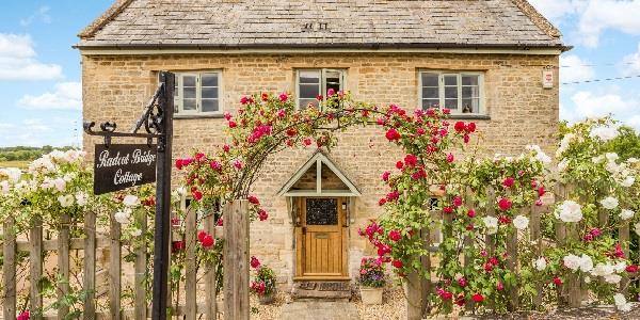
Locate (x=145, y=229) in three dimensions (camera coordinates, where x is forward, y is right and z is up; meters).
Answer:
(4.34, -1.72, -0.69)

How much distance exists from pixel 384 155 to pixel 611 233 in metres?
5.31

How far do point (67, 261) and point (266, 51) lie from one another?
661cm

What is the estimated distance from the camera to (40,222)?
173 inches

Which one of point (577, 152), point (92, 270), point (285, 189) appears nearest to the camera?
point (92, 270)

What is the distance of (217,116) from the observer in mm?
10000

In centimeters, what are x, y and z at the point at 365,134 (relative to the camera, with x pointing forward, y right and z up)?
(1003, 103, 57)

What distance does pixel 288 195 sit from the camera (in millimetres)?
9508

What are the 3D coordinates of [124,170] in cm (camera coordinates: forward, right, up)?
(319, -142, -7)

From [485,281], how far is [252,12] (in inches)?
345

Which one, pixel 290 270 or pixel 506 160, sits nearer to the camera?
pixel 506 160

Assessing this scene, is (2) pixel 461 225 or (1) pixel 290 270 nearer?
(2) pixel 461 225

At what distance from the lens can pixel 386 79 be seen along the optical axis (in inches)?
395

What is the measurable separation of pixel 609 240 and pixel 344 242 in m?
6.23

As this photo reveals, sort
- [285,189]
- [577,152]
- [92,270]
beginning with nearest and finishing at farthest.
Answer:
[92,270]
[577,152]
[285,189]

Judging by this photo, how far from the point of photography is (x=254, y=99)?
631cm

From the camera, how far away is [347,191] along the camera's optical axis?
31.1 feet

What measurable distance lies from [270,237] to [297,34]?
4.69m

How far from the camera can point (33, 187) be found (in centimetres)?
435

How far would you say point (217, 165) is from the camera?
491 cm

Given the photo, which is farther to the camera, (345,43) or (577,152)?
(345,43)

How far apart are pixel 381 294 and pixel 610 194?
5.35 m

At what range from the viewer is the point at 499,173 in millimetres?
4836
